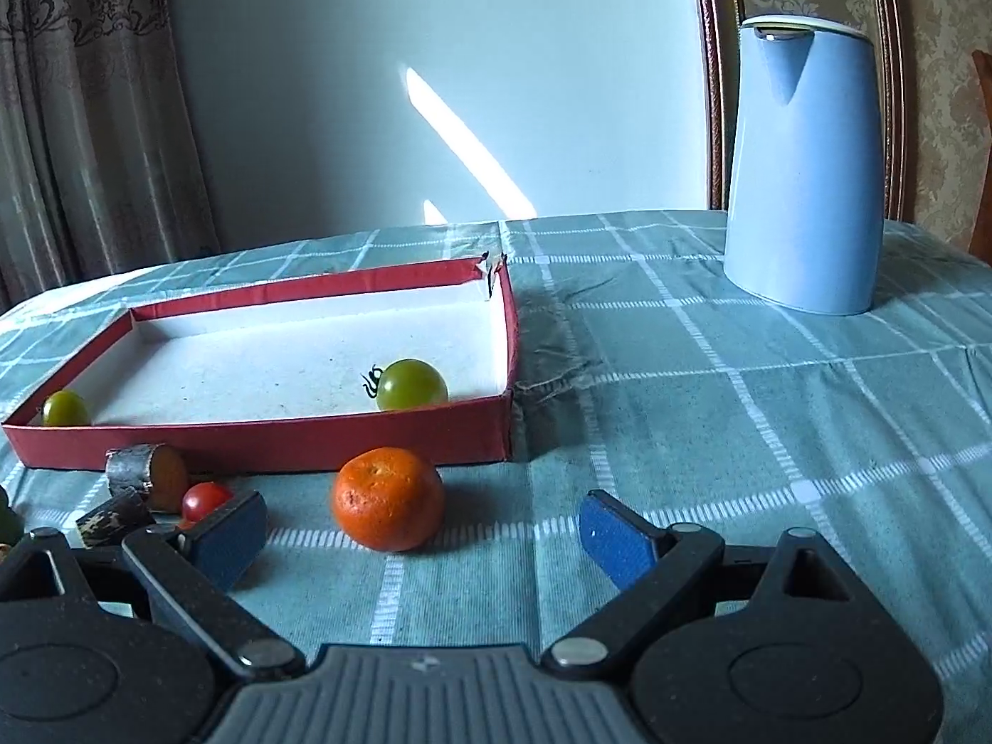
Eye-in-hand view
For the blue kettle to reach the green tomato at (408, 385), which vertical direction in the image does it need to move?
down
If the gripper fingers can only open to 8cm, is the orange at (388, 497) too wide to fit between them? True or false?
False
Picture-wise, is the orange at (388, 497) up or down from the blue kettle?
down
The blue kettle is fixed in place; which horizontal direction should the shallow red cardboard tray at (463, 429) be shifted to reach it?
right
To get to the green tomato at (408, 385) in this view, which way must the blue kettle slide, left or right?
left
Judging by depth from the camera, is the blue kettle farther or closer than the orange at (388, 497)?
farther
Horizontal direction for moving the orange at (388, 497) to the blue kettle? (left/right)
right
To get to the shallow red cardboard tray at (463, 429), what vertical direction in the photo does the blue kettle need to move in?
down
